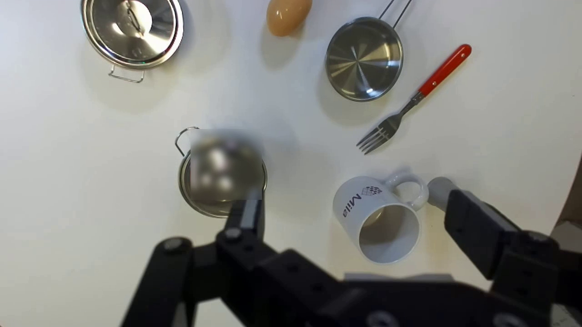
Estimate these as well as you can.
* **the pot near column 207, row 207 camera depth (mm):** 363
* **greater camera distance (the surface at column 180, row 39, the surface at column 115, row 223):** surface at column 115, row 223
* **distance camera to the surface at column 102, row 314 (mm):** 465
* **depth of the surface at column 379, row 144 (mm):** 450
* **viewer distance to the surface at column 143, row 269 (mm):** 455
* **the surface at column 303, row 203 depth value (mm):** 461
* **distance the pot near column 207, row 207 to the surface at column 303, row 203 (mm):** 145
